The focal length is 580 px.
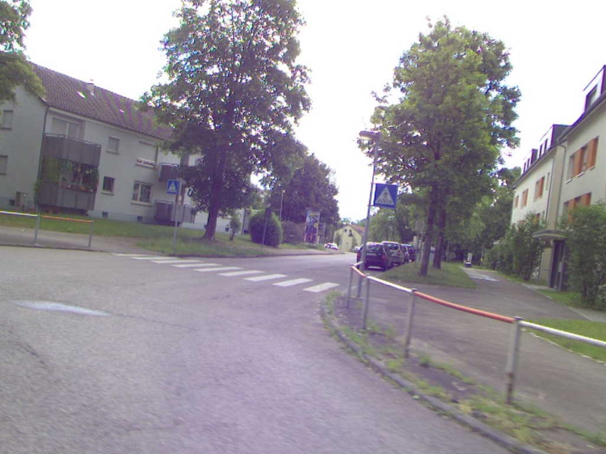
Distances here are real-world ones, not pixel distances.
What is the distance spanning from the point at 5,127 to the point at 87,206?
663cm

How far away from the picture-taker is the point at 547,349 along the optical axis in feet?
33.4

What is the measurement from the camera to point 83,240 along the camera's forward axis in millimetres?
24623

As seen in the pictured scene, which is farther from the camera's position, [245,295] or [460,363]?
[245,295]

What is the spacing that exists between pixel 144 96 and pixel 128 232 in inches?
329

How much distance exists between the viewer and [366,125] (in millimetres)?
25199

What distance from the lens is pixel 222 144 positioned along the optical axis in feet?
107

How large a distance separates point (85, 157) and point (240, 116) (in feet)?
31.4

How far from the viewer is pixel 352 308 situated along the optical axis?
12337 millimetres

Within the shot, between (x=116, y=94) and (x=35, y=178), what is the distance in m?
13.6

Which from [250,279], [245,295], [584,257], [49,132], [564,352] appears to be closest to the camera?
[564,352]

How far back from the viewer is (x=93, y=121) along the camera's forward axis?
3653 centimetres

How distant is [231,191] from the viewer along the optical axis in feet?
119

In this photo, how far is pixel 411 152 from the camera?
2353cm

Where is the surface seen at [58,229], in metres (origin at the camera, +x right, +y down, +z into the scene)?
(-11.66, 0.13, 27.78)

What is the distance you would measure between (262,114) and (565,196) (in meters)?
18.9

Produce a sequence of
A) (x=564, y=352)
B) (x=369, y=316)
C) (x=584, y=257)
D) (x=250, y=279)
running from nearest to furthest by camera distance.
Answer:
1. (x=564, y=352)
2. (x=369, y=316)
3. (x=250, y=279)
4. (x=584, y=257)

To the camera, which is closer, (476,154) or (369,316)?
(369,316)

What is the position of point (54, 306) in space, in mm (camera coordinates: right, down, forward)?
(-3861, 1182, 8988)

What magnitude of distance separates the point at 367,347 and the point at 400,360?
0.55 meters

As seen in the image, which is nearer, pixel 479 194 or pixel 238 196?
pixel 479 194

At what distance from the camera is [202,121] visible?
38748 millimetres

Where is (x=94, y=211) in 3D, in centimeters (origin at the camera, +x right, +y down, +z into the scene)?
(-1342, -96, 3742)
